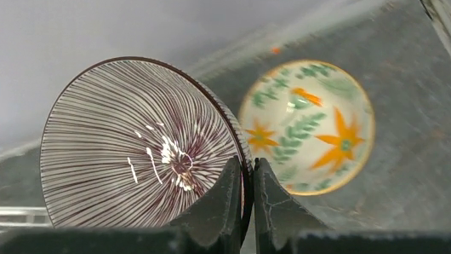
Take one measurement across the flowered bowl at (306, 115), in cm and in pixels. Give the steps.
True size ≈ 12.4 cm
Edges: (264, 76), (357, 172)
Size in pixels = sqrt((357 - 264)^2 + (172 - 76)^2) = 134 px
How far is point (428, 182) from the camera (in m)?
0.36
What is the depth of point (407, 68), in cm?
39.6
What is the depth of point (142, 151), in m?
0.18
